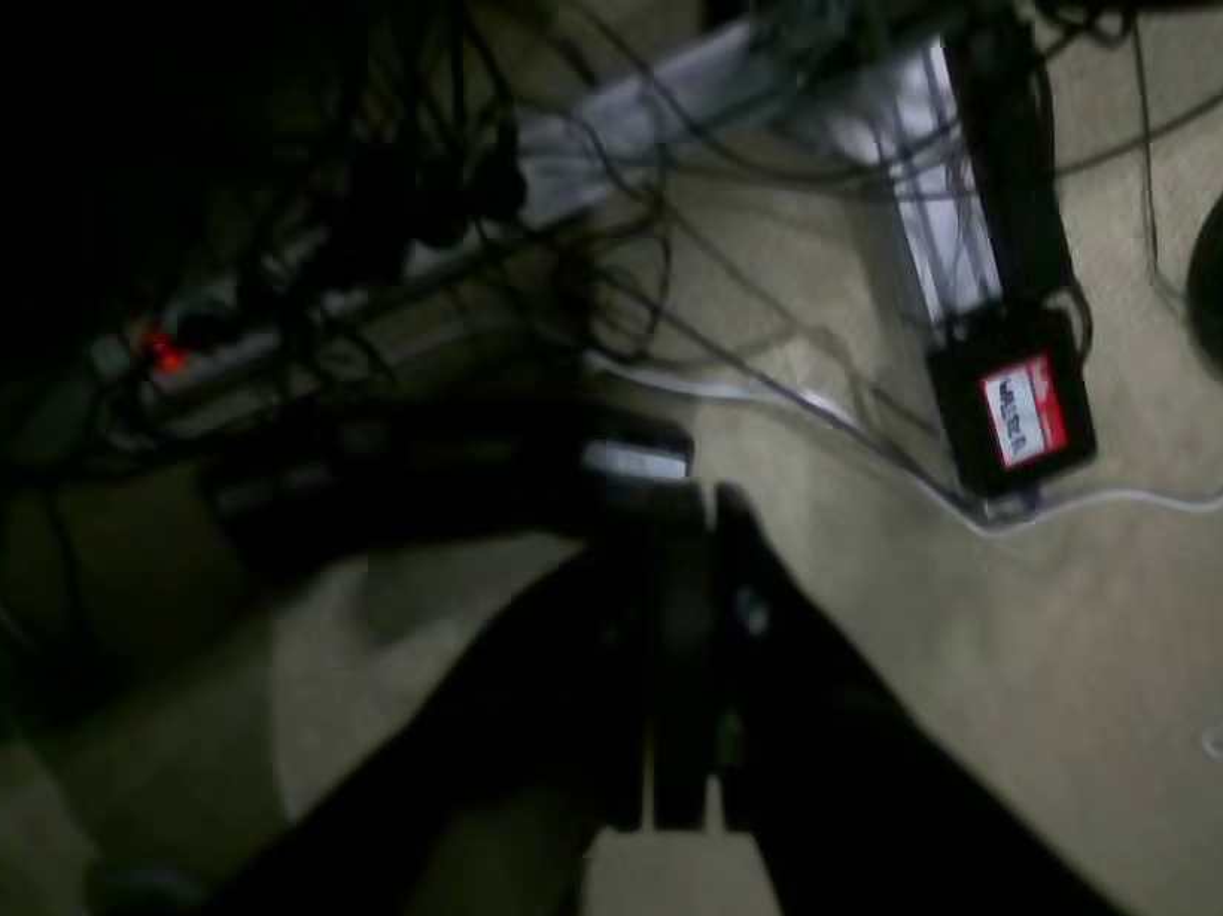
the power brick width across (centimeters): 9.7
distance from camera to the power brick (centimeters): 57.8
